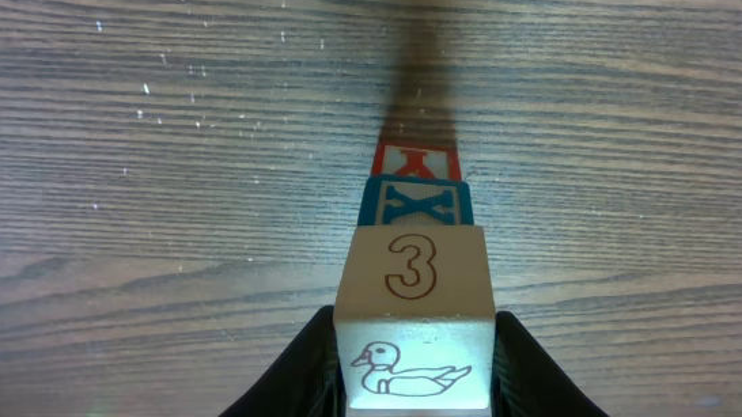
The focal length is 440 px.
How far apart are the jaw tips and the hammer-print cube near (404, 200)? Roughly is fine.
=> 4 centimeters
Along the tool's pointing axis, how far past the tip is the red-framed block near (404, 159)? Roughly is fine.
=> 7 centimeters
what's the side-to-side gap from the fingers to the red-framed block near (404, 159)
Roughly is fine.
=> left by 1 centimeter
